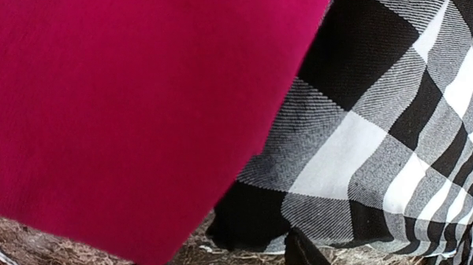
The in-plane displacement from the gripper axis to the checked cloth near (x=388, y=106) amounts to 7 cm right and 4 cm up.
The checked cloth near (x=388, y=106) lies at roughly 10 cm from the camera.
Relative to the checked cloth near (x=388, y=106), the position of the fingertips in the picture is lower.
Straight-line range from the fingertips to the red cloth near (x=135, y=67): 8 cm.
